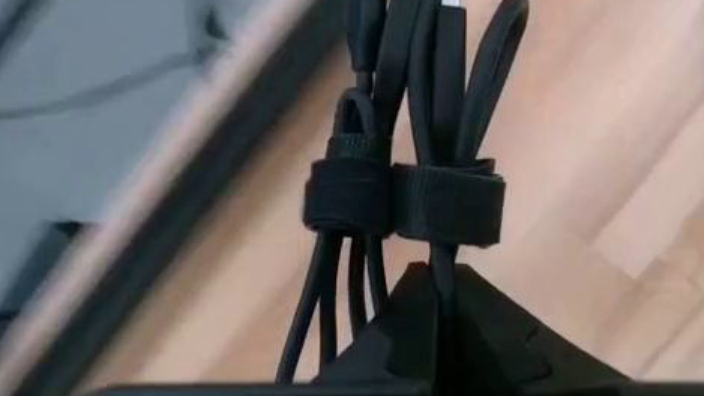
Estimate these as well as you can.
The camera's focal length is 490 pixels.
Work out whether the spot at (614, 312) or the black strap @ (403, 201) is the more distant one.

The spot at (614, 312).

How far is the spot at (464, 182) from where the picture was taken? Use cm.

8.9 cm.

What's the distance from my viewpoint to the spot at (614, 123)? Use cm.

17.7 cm.

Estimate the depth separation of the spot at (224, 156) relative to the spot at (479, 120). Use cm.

9.5 cm.

